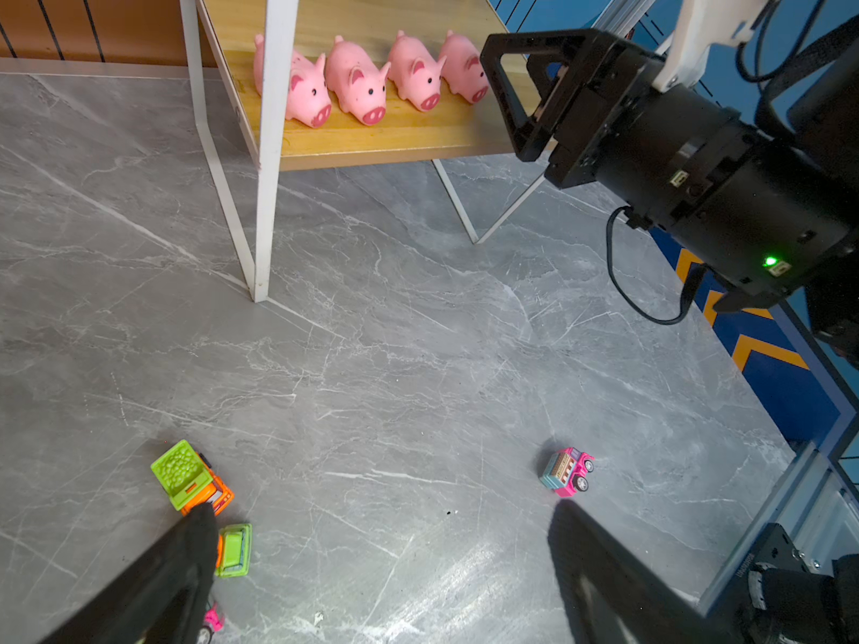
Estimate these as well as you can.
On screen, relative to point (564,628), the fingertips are higher.
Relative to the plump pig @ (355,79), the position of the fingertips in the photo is lower.
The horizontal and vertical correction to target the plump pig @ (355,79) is 1.6 cm left and 10.9 cm up.
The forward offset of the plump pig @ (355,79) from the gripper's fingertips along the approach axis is 19.1 cm.
